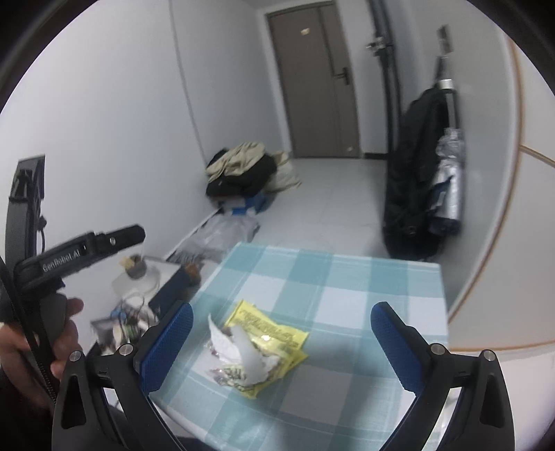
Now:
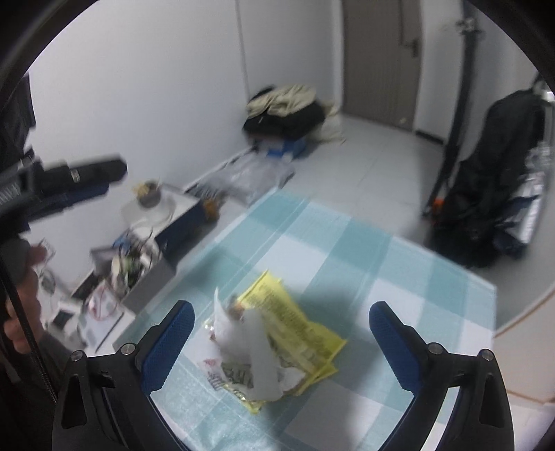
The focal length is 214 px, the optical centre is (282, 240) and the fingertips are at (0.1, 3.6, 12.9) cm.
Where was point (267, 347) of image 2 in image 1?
[251, 347]
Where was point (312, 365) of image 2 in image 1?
[286, 353]
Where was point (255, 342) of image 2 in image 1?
[243, 345]
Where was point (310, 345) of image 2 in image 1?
[281, 341]
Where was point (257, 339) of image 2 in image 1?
[244, 343]
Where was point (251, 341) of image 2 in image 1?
[240, 346]
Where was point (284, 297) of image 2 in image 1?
[258, 314]
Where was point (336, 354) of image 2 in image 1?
[302, 343]
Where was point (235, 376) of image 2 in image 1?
[234, 374]
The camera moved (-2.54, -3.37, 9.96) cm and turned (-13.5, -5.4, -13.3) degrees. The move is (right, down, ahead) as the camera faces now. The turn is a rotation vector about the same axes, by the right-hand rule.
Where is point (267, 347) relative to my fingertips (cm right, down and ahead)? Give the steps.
Same point in image 1: (251, 347)
Lens distortion: large, but it has little effect on this depth
With the camera's turn undone = (251, 347) rotated by (13.5, 5.4, 13.3) degrees = (257, 283)
Parallax in y = 283 - 347 = -64 px
Pixels from centre = 283 - 240 = 43 px
Depth = (focal length * move down - pixels from centre * move ahead) / parallax = (214 * (-3.37) - 43 * 9.96) / (-64) = (-721.18 - 428.28) / (-64) = -1149.46 / (-64) = 18.0 cm
Right of the camera: about -1.4 cm
Down from the camera: about 9.9 cm
Offset = (right, down, depth) - fingertips = (-1.4, 9.9, 18.0) - (0.1, 3.6, 12.9) = (-1.5, 6.3, 5.1) cm
Between the fingers? no
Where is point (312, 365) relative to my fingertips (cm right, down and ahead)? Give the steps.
Same point in image 1: (286, 353)
Lens distortion: large, but it has little effect on this depth
With the camera's turn undone = (286, 353) rotated by (13.5, 5.4, 13.3) degrees = (287, 295)
Parallax in y = 295 - 365 = -70 px
Pixels from centre = 295 - 240 = 55 px
Depth = (focal length * move down - pixels from centre * move ahead) / parallax = (214 * (-3.37) - 55 * 9.96) / (-70) = (-721.18 - 547.8) / (-70) = -1268.98 / (-70) = 18.1 cm
Right of the camera: about 2.9 cm
Down from the camera: about 12.2 cm
Offset = (right, down, depth) - fingertips = (2.9, 12.2, 18.1) - (0.1, 3.6, 12.9) = (2.8, 8.6, 5.2) cm
Between the fingers? no
